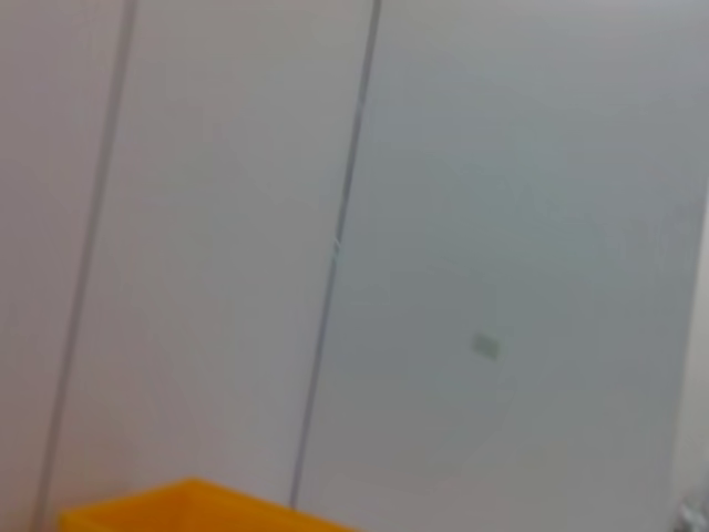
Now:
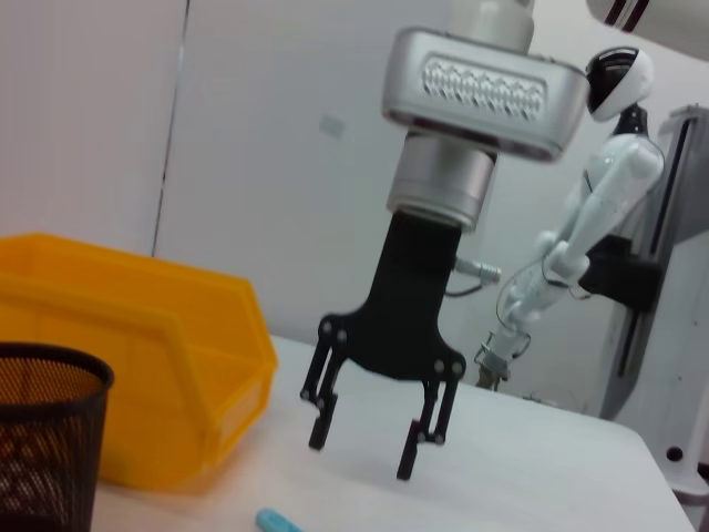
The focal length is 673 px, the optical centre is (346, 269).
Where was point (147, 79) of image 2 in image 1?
[310, 317]
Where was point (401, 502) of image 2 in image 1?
out of view
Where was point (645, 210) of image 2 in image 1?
out of view
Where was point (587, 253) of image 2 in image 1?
out of view
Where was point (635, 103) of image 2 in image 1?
out of view
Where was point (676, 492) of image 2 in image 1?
out of view
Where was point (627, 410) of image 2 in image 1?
out of view
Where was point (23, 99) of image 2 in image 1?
[199, 350]
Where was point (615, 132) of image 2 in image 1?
out of view
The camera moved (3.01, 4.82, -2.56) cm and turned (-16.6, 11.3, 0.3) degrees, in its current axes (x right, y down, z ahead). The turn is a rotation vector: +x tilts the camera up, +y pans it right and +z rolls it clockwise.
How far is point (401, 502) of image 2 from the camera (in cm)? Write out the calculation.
Same point in image 1: out of view, so can't triangulate
Depth ≈ 47.8 cm
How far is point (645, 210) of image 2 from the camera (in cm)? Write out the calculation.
Same point in image 1: out of view, so can't triangulate
Depth ≈ 192.3 cm
